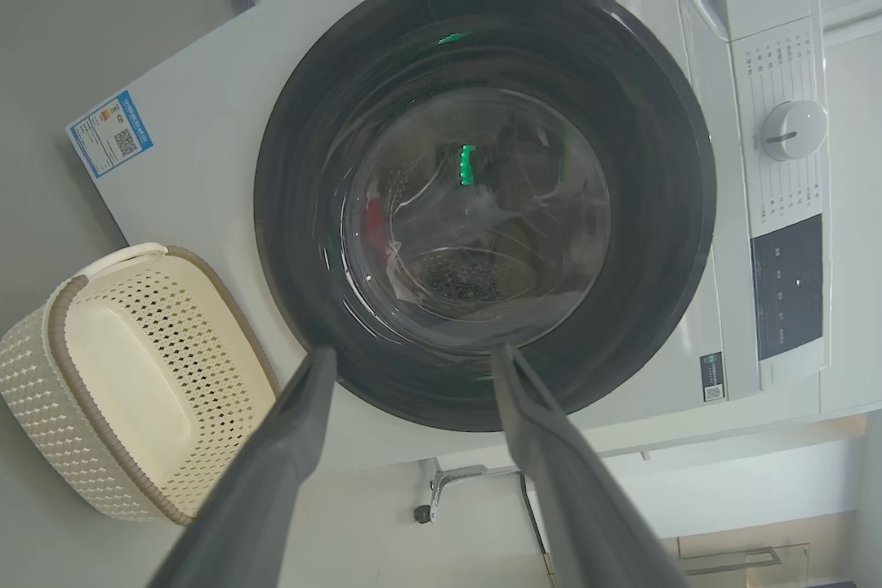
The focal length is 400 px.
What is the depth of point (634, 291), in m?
0.422
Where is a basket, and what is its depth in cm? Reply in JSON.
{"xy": [135, 376], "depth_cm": 50.0}
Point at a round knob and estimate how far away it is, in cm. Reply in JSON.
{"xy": [795, 123], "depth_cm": 34.8}
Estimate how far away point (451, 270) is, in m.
0.522
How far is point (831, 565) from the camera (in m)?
2.301
